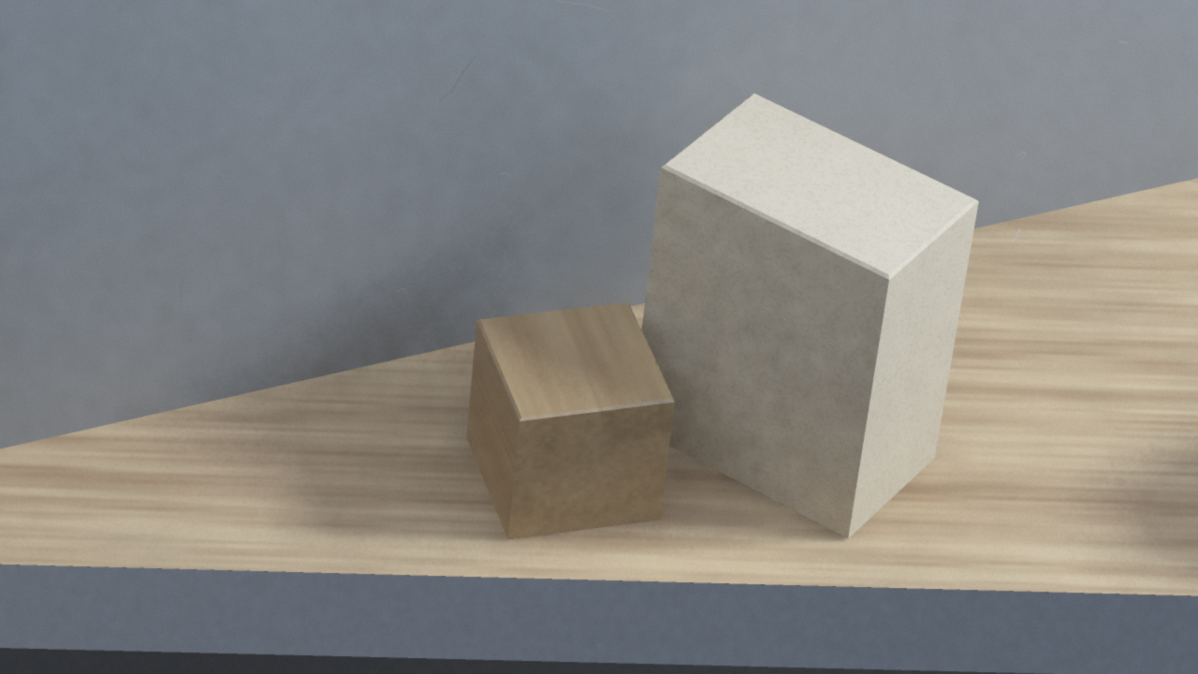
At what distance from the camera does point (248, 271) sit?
1.21 meters

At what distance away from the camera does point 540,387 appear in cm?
118.8

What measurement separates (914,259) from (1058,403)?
11.2 cm

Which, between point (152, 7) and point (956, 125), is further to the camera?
point (956, 125)

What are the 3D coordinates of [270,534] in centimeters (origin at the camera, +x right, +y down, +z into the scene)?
(-8.3, 5.0, 119.7)

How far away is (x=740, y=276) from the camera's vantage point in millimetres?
1190

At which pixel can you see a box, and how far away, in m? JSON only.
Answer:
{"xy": [805, 310], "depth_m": 1.182}

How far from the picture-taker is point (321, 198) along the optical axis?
1.21 meters

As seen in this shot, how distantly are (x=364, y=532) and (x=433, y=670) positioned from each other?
437 millimetres

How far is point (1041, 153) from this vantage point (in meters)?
1.31

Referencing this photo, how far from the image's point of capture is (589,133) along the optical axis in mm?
1235

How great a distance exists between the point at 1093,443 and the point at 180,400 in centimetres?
24.2

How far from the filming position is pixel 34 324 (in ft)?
3.91

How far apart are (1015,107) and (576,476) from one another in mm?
187

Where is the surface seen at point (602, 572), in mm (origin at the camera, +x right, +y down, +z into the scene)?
(1, 60, 1197)

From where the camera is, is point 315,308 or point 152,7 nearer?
point 152,7

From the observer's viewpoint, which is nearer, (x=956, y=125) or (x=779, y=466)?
(x=779, y=466)

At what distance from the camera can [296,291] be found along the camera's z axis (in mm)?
1225
